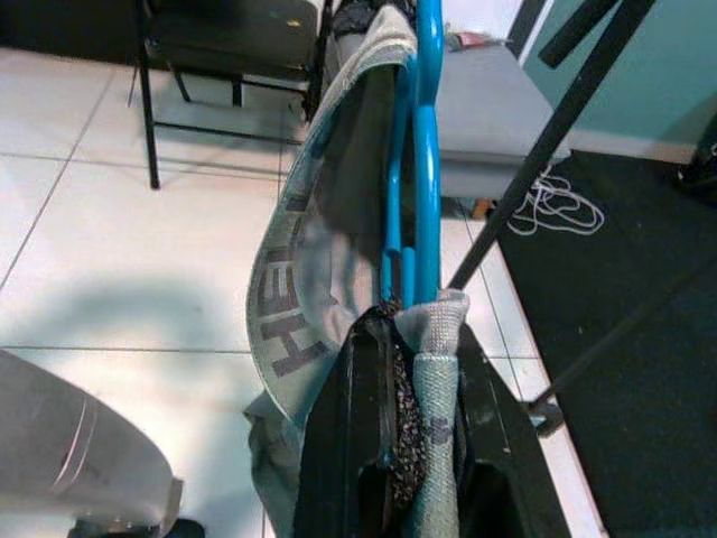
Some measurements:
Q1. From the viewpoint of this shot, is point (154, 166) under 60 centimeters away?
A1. No.

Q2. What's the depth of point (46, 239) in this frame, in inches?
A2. 38.6 inches.

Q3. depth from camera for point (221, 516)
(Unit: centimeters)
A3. 77.2 centimeters.

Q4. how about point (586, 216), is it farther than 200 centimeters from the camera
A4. No.

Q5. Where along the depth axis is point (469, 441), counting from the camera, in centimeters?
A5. 6.7 centimeters.

